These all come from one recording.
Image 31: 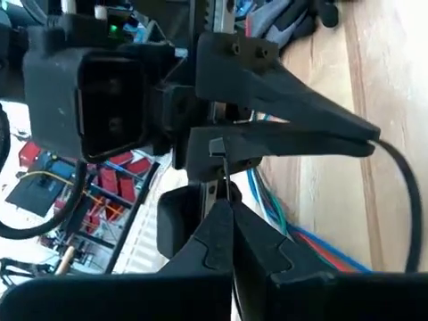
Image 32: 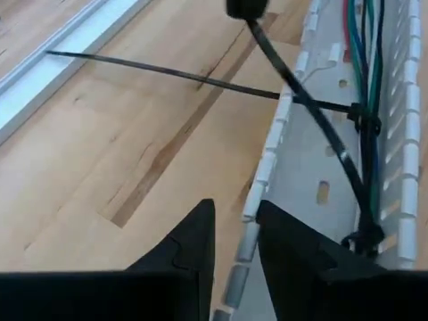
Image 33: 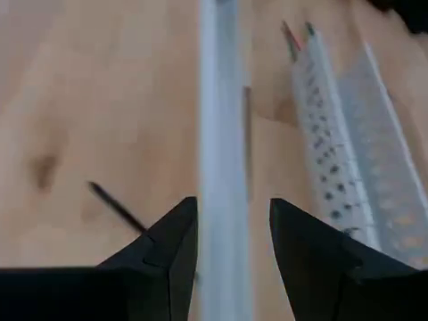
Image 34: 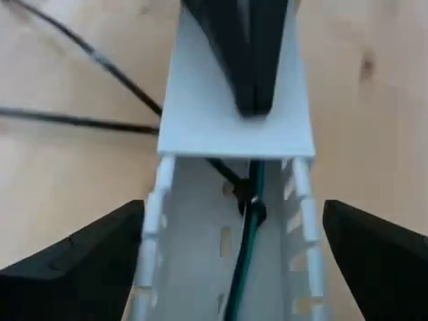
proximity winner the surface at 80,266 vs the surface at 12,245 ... The surface at 80,266
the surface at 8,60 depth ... 18.7 cm
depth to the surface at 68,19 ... 20.7 cm
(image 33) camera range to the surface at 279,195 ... 21.5 cm
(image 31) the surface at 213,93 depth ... 13.7 cm
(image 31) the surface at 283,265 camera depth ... 6.1 cm
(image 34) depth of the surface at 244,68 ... 10.9 cm
